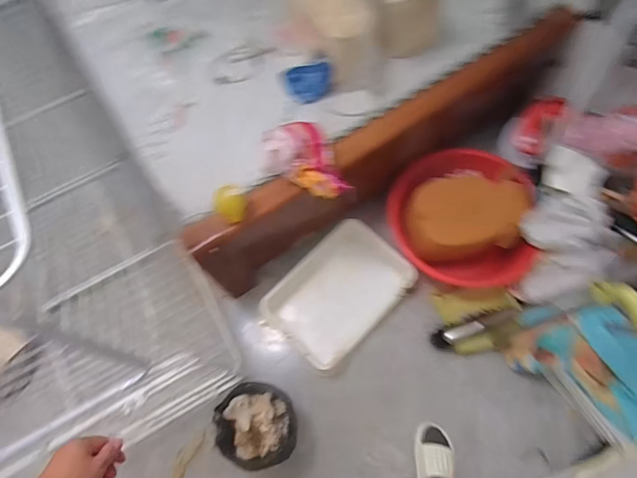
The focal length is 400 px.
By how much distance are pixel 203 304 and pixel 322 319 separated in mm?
458

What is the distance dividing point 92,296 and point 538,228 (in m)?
1.637

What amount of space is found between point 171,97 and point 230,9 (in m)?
0.409

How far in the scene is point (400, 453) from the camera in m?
1.349

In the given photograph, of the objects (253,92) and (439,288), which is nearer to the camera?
(253,92)

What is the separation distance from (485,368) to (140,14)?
1.727 m

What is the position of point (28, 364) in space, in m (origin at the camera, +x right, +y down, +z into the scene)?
(-1.055, 0.456, 1.458)

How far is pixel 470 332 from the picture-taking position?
1.386m

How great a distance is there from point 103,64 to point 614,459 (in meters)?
2.018

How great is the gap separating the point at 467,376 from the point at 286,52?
127.8 cm

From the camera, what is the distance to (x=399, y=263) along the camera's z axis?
57.23 inches

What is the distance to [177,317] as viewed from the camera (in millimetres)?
1558

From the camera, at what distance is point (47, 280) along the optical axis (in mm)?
1530

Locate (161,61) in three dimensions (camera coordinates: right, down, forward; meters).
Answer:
(-0.533, -0.601, 1.358)

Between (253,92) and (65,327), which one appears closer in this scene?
(253,92)

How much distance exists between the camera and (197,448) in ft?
4.585

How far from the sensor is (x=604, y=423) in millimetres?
1231

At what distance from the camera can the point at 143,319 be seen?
1524mm

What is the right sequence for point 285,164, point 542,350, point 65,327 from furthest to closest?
point 65,327 → point 542,350 → point 285,164

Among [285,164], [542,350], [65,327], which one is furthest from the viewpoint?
[65,327]

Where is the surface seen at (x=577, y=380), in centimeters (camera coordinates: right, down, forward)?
(79.6, 43.5, 123.2)

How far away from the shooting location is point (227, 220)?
1.163 meters

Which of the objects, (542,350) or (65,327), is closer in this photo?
(542,350)
